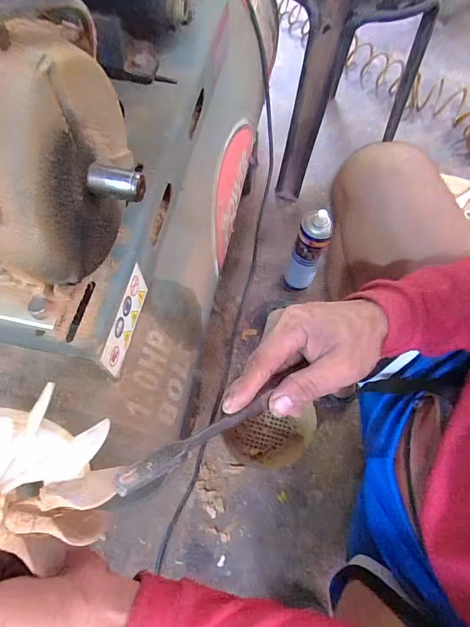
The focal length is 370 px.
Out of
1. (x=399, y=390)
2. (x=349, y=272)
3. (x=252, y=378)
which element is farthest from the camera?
(x=349, y=272)

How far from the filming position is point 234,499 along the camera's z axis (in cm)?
66.2

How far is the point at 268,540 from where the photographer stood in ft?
2.087

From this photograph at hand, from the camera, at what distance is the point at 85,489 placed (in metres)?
0.214

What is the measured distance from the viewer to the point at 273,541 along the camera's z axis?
25.05 inches

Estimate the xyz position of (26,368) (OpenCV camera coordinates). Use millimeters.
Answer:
(-182, 50, 316)

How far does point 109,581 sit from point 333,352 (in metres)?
0.219

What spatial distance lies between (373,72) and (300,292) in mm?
900

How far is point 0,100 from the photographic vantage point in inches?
7.24

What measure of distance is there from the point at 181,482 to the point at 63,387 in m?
0.423

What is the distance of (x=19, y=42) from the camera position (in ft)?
0.626

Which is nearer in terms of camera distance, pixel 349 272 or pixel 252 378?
pixel 252 378

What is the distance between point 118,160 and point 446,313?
305 mm

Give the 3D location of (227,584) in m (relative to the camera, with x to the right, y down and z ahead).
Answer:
(-0.014, 0.466, 0.595)

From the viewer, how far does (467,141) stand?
110.9cm

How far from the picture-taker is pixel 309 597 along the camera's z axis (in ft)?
1.932

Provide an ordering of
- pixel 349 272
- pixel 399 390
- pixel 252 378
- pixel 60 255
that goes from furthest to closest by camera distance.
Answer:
pixel 349 272
pixel 399 390
pixel 252 378
pixel 60 255

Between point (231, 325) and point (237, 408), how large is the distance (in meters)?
0.564

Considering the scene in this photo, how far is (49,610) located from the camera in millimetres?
196

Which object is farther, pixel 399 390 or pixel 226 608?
pixel 399 390

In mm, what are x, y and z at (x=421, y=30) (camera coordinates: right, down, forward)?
(367, -549, 769)

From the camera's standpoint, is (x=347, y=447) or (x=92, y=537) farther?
(x=347, y=447)

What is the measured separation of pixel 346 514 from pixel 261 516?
0.514 feet
